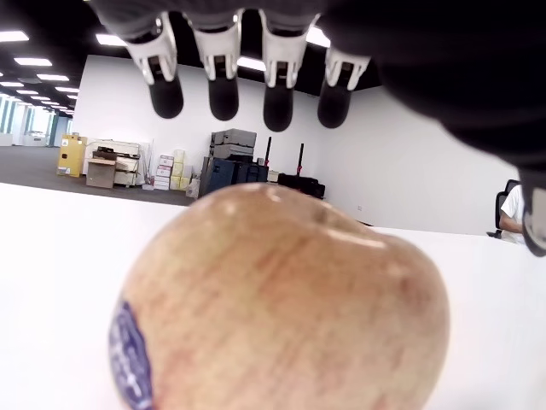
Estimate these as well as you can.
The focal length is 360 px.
Input: What's the z-distance of the blue sticker at pixel (129, 359) from the camera?
a) 17.8 centimeters
b) 5.3 centimeters
c) 9.7 centimeters
d) 32.7 centimeters
Output: b)
Input: Along the viewing direction, how far away is pixel (310, 270)?
a) 5.1 centimeters
b) 2.4 centimeters
Output: a)
Input: Looking at this photo, what's the depth of pixel (362, 315)?
a) 4.8 centimeters
b) 3.3 centimeters
Output: a)
Input: Find the distance between pixel (153, 277) and the camera.
a) 5.8 centimeters
b) 12.1 centimeters
c) 25.5 centimeters
Output: a)
Input: I'm wondering how far pixel (362, 315) is from pixel (153, 277).
a) 3.5 centimeters
b) 2.1 centimeters
Output: a)
